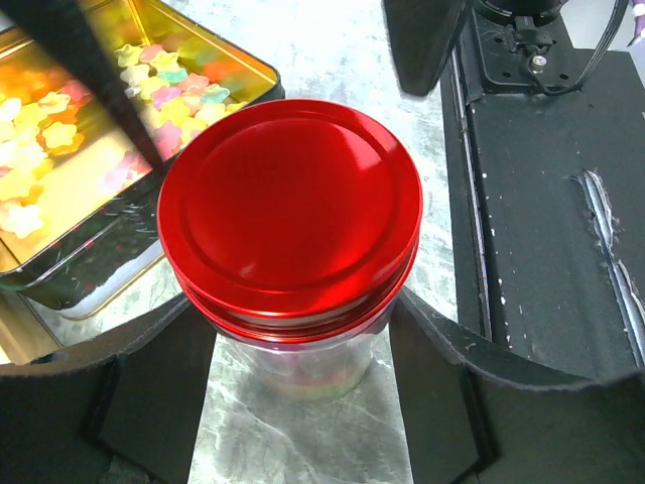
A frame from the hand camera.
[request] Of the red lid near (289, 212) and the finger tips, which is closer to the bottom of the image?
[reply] The finger tips.
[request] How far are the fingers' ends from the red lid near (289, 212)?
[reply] 0.066 m.
